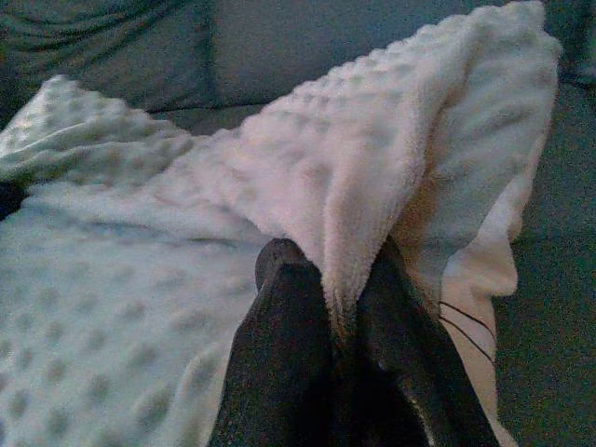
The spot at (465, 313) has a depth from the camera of 9.4 cm.
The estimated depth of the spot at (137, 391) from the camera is 9.0 cm.
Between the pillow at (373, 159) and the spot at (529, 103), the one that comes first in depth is the pillow at (373, 159).
